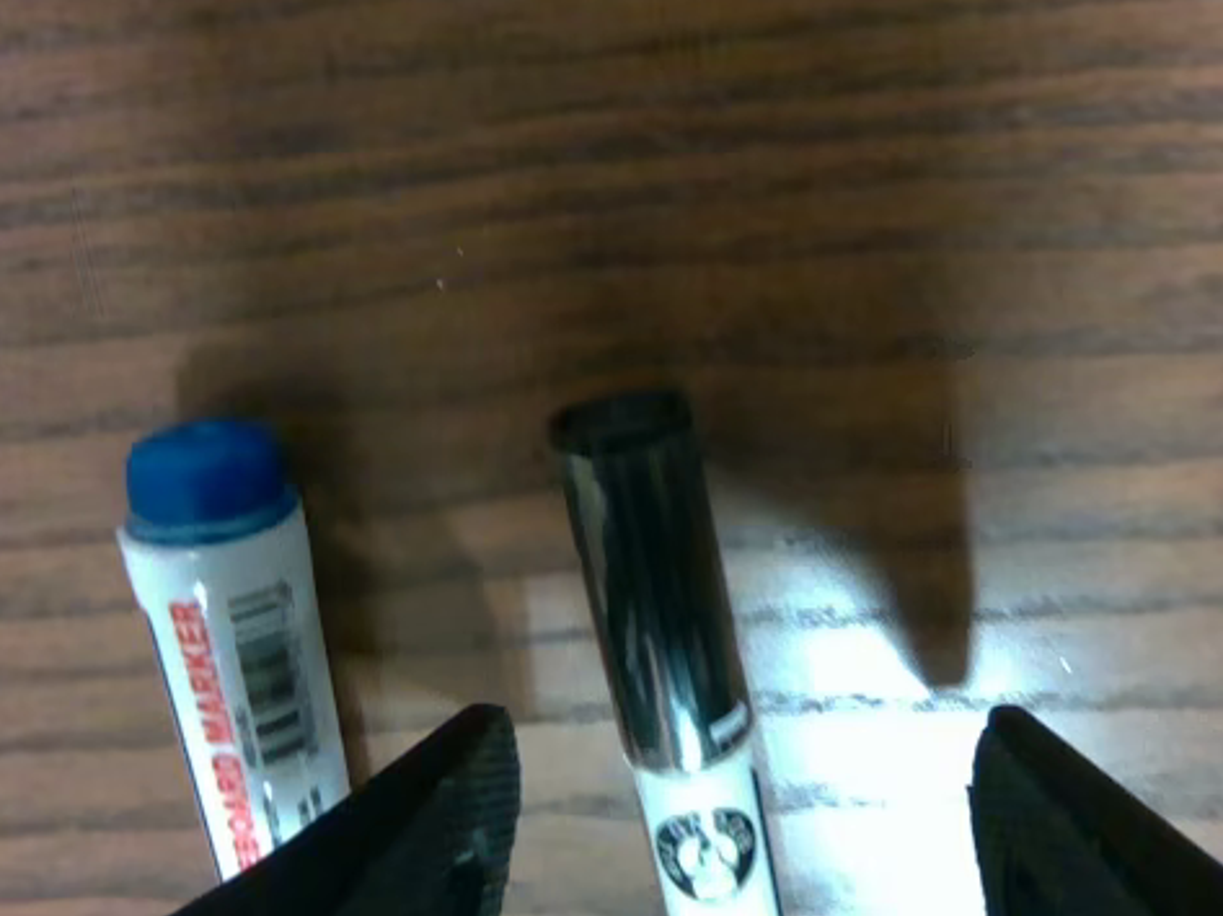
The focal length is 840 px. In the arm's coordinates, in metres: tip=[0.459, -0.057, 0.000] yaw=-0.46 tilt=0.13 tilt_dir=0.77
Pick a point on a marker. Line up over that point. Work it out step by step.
Marker: at (624, 441)
Where the gripper would land: (729, 752)
Error right in the image ≈ -0.010 m
Error up in the image ≈ 0.038 m
Image right, in the arm's axes = (cos(yaw), sin(yaw)) = (cos(-0.46), sin(-0.46)) = (0.896, -0.444)
Image up, in the arm's axes = (-sin(yaw), cos(yaw)) = (0.444, 0.896)
Move = error right · image right + error up · image up = -0.010 · (0.896, -0.444) + 0.038 · (0.444, 0.896) = (0.008, 0.038) m
Target = tip + move = (0.459, -0.057) + (0.008, 0.038) = (0.467, -0.019) m
Length of the move = √(0.008² + 0.038²) = 0.039 m
Already lined up (within 0.02 m)? 0.039 ≥ 0.02, so no
